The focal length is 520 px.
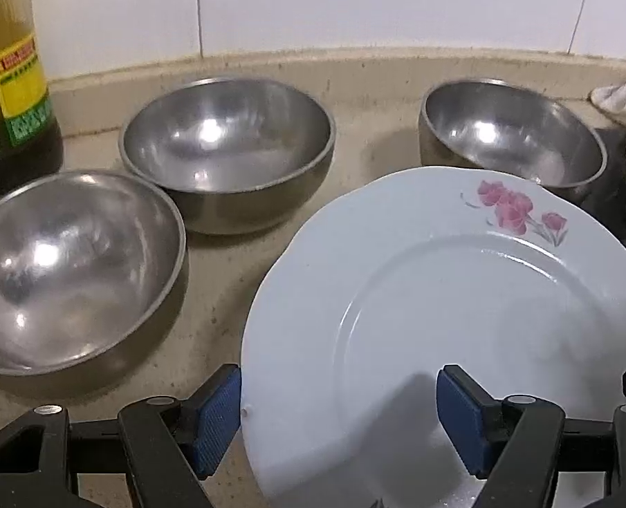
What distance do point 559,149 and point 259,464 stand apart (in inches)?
10.38

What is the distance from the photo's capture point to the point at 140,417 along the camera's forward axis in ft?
0.313

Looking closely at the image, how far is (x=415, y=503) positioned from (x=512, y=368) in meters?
0.059

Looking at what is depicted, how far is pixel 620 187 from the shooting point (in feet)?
1.080

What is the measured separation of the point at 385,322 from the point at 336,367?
0.024m

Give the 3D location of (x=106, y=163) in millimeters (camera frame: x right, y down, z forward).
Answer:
(-143, -62, 334)

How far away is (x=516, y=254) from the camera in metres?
0.187

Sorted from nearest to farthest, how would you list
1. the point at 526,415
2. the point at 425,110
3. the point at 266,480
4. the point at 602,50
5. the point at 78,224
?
the point at 526,415 < the point at 266,480 < the point at 78,224 < the point at 425,110 < the point at 602,50

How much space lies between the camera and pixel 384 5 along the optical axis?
1.173 feet

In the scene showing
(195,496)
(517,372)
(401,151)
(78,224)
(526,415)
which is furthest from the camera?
(401,151)

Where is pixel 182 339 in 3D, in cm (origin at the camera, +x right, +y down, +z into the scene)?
(-6.2, 4.0, 23.6)

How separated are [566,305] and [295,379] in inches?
4.17

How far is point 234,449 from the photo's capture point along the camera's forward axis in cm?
19.7

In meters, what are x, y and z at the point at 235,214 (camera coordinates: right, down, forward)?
(-0.037, -0.019, 0.245)

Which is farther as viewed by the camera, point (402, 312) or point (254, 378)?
point (402, 312)

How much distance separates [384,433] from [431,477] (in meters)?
0.020

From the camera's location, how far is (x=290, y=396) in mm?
150

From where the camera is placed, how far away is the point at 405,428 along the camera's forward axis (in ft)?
0.495

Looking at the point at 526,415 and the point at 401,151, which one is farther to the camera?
the point at 401,151

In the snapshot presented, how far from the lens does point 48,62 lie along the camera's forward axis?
1.067 feet

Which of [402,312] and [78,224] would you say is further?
[78,224]

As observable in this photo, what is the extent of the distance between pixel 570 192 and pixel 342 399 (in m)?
0.165

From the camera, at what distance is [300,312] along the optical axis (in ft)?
0.544
